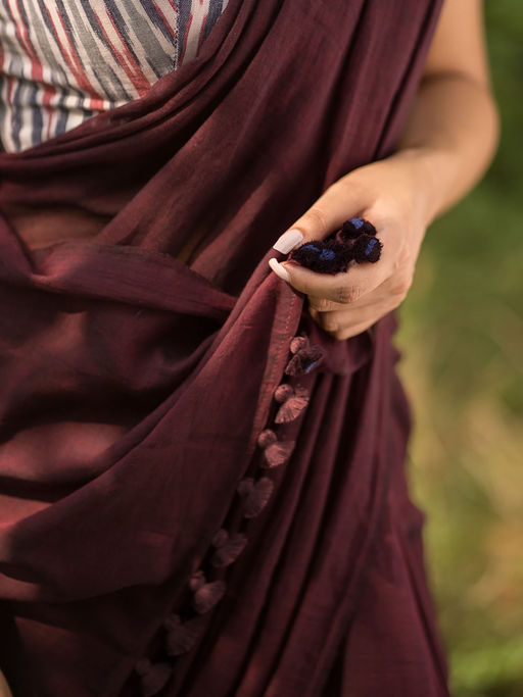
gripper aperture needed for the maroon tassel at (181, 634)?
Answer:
around 2.1 cm
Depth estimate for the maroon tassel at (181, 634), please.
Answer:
around 73.1 cm
